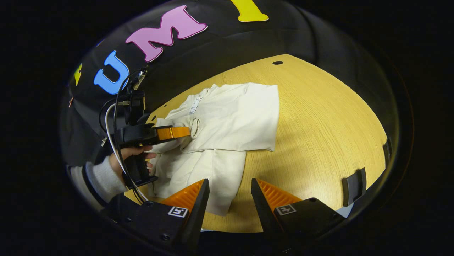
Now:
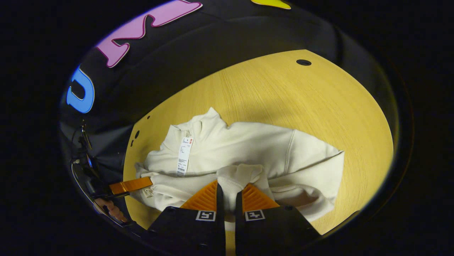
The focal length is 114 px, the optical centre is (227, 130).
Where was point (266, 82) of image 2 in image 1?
[246, 70]
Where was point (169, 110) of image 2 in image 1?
[188, 90]
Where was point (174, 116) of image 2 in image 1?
[192, 92]
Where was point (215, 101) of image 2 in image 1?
[217, 81]
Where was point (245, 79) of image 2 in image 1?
[236, 71]
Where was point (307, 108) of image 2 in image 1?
[264, 77]
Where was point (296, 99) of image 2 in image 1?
[260, 75]
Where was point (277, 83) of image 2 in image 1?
[252, 70]
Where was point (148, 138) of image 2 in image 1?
[170, 107]
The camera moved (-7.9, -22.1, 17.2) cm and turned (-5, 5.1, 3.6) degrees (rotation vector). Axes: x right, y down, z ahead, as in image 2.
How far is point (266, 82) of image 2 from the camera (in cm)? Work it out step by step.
In image 1: (246, 70)
Lens distortion: too large to triangulate
Estimated depth ≈ 28.0 cm
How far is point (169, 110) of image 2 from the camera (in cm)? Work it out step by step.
In image 1: (188, 90)
Lens distortion: too large to triangulate
Estimated depth ≈ 40.9 cm
